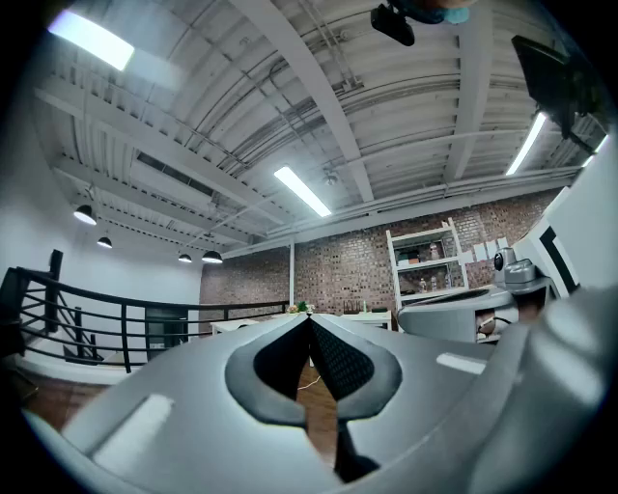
Q1. Quick one: depth of pixel (224, 196) (m)?
A1. 2.63 m

Q2. How distant is pixel (224, 196) from pixel (357, 291) (m)?
A2. 3.25 m

Q3. How far does the camera sit from pixel (357, 291) (m)?
A3. 2.64 m

Q4. Find the distance between pixel (270, 205) and the camera. Answer in m.
A4. 2.93 m

